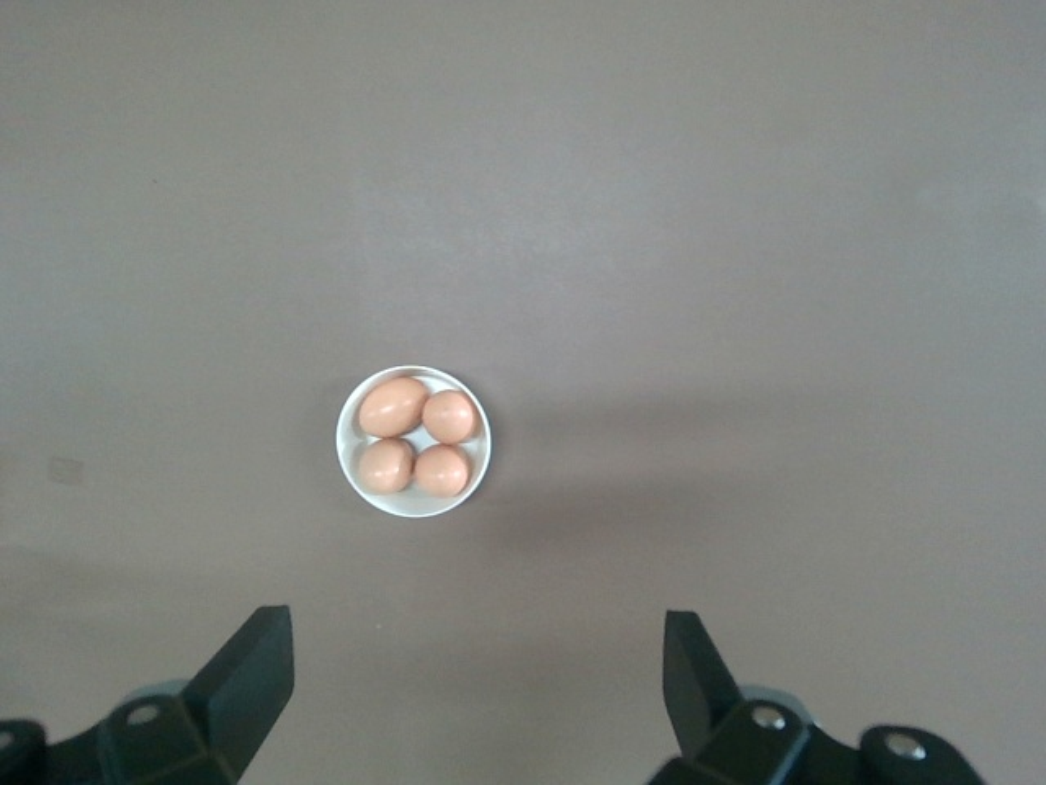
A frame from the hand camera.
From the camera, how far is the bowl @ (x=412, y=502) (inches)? around 19.7 inches
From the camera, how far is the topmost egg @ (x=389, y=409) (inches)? around 19.3 inches
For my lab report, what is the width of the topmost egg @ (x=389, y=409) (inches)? around 1.6 inches
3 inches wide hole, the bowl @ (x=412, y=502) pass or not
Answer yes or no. no
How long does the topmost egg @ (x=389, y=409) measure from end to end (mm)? around 58 millimetres
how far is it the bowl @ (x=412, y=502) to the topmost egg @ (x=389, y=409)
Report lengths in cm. around 7.6 centimetres
